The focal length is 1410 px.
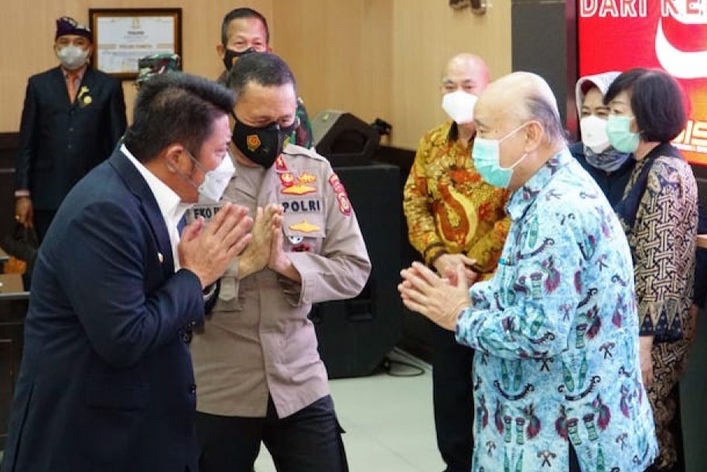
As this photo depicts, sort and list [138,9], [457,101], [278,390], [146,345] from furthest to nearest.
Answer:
[138,9], [457,101], [278,390], [146,345]

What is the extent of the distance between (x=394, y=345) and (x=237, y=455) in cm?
383

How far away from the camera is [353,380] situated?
286 inches

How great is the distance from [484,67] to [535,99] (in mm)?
2044

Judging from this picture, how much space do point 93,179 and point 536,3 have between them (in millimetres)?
3284

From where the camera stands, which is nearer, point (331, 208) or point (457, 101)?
point (331, 208)

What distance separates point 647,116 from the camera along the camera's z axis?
13.6 feet

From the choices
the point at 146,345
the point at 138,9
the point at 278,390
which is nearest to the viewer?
the point at 146,345

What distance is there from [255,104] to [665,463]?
1681 mm

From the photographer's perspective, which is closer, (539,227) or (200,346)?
(539,227)

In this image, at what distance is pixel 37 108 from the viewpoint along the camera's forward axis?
788 cm

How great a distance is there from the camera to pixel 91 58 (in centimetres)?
1002

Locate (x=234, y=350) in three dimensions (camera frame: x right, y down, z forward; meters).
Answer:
(-0.30, 0.29, 3.57)

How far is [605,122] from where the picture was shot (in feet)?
13.8

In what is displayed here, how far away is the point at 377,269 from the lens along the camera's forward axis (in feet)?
23.8

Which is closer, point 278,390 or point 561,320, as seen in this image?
point 561,320

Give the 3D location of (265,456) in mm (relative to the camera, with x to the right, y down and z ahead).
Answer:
(-369, 924, 5935)

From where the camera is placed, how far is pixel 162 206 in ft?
9.59

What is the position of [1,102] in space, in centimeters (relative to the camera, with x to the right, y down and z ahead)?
(-247, -94, 990)

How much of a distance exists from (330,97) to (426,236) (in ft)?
13.7

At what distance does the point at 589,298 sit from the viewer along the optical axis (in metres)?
2.97

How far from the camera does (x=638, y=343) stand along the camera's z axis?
3116mm

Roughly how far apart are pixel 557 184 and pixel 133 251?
90 cm
